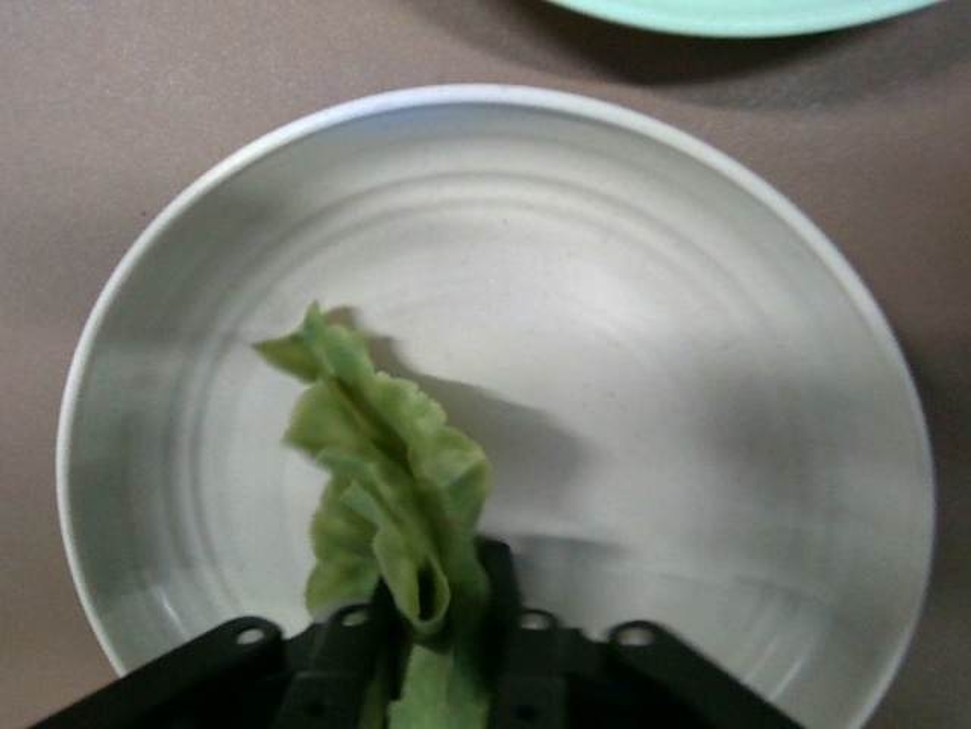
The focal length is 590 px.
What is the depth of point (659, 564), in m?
0.150
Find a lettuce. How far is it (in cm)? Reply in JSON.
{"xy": [387, 509], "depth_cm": 12.1}
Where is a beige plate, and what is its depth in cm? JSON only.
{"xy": [713, 426], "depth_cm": 14.0}
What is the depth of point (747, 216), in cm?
11.6
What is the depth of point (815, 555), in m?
0.140
